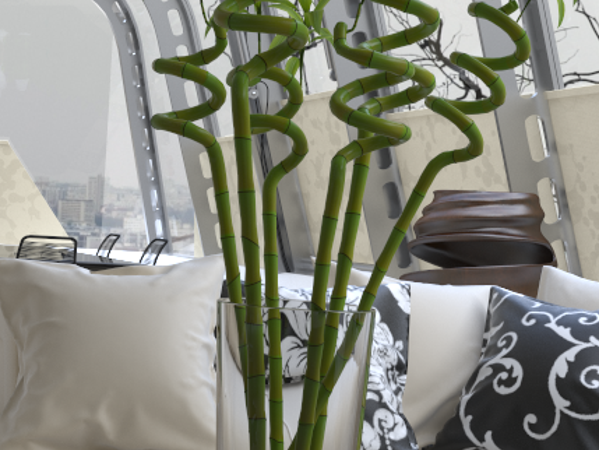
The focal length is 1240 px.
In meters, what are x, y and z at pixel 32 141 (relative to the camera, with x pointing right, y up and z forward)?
(-2.53, 0.79, 11.60)

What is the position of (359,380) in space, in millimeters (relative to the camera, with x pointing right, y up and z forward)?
(72, -192, 1545)

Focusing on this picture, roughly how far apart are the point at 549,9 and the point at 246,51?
3061 millimetres

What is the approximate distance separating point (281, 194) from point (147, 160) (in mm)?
3440

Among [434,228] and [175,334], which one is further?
[434,228]

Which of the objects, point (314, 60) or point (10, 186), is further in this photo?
point (10, 186)

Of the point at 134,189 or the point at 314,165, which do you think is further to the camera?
the point at 134,189

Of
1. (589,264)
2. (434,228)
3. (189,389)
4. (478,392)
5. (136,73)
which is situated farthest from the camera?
(136,73)

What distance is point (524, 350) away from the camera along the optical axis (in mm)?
3185

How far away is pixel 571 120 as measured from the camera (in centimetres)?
573

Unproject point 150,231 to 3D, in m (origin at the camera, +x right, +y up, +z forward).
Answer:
(-1.43, -0.06, 11.78)

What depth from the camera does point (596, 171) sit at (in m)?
5.66

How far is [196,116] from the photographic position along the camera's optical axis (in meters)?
1.69

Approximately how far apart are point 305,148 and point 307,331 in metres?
0.30

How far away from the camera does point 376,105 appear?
5.60ft

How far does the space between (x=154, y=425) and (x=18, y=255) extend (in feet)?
14.6

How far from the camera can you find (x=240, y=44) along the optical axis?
8456 mm

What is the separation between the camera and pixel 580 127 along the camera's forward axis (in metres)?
5.69

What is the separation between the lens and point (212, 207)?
10426 mm

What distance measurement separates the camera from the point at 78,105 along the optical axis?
37.9 ft

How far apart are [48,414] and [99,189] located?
9.15 metres

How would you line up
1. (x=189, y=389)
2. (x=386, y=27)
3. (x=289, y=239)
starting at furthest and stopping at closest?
(x=289, y=239) > (x=386, y=27) > (x=189, y=389)

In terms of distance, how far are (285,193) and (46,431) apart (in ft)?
19.4
